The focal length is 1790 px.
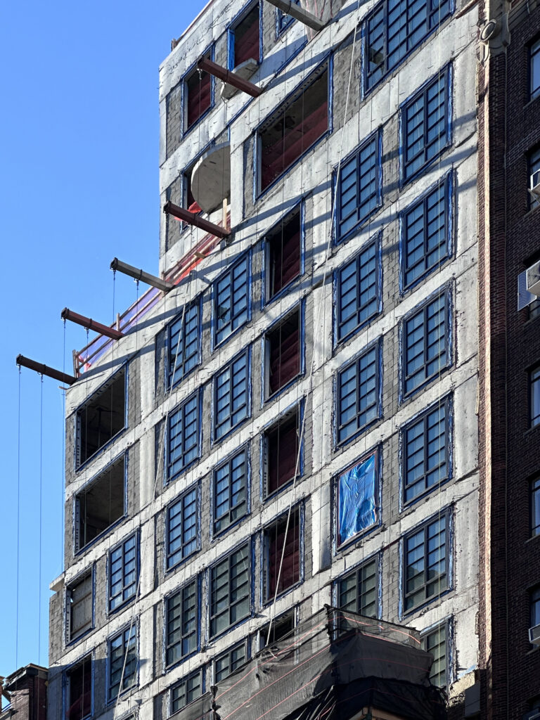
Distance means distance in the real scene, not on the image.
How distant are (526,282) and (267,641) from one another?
19.0m

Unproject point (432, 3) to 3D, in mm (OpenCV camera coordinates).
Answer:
(6254, -13684, 68938)

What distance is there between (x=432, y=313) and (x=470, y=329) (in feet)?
8.29

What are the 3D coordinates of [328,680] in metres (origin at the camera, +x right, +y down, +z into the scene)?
(1.79, 9.89, 55.41)

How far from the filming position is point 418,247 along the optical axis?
217ft

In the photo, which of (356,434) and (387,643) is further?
(356,434)

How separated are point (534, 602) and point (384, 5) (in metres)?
27.4

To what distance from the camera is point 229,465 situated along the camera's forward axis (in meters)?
74.8

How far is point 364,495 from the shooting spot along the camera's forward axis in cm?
6544

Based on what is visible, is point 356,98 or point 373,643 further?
point 356,98

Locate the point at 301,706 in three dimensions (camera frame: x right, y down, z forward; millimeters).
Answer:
(981, 10879, 56250)

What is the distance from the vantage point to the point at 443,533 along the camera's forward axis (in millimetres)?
60688

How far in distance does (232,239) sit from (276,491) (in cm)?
1332

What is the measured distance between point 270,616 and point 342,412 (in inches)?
331

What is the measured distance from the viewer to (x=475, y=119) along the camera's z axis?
2557 inches

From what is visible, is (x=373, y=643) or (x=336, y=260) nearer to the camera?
(x=373, y=643)

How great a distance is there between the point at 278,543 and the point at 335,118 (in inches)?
687

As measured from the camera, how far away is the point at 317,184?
241ft

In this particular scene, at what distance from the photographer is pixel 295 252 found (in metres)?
75.4

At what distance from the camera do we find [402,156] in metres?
68.2

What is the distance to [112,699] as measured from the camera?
78.8 meters
